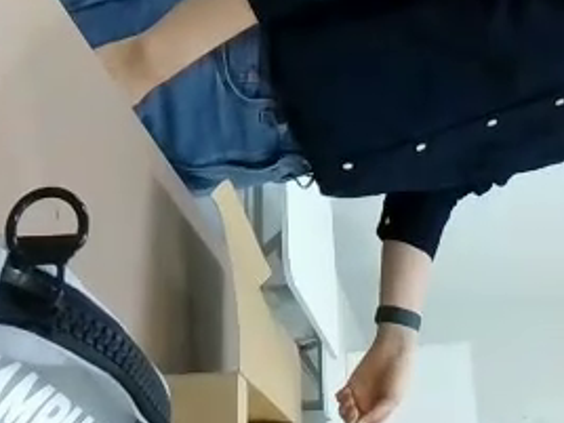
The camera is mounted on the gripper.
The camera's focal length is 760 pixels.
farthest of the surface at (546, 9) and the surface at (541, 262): The surface at (541, 262).
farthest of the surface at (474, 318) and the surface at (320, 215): The surface at (474, 318).
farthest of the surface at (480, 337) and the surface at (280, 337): The surface at (480, 337).
